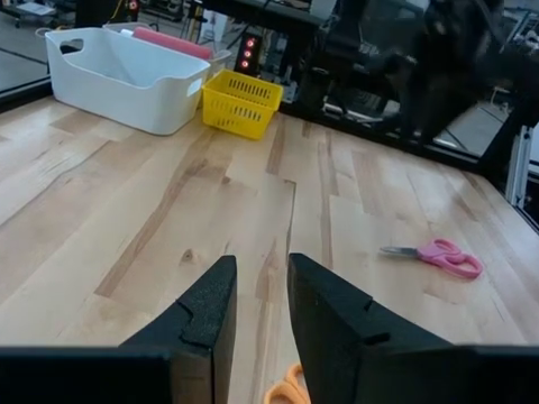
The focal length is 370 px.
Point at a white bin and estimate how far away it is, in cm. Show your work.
Location: (144, 102)
Endpoints: (47, 53), (196, 103)
Apparent size = √((196 - 47)² + (103 - 53)²) = 157 px
Real size ≈ 20.2 cm
Depth = focal length · real size / apparent size = 370 · 20.2 / 157 = 47.6 cm
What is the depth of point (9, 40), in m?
3.248
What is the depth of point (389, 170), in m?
0.590
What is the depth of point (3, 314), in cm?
22.2
